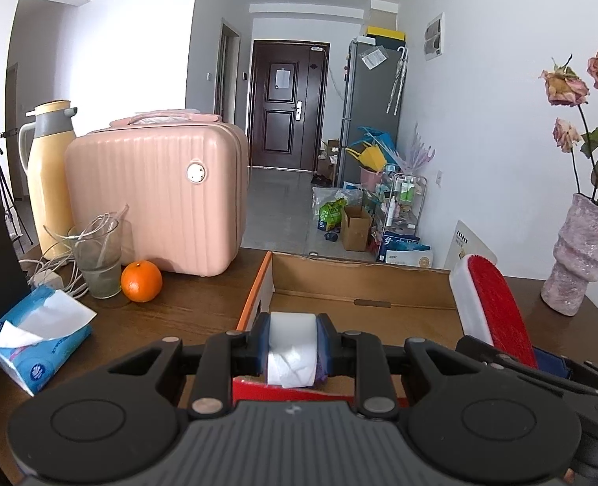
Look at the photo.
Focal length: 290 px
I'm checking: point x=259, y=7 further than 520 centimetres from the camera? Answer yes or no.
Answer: No
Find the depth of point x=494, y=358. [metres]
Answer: It's 0.129 metres away.
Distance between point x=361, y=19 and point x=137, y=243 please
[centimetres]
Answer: About 456.9 centimetres, straight-line.
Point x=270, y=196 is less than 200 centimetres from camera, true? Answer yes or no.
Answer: No
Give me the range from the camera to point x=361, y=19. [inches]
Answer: Looks like 131.8 inches.
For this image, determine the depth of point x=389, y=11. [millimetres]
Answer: About 2577 millimetres from the camera.
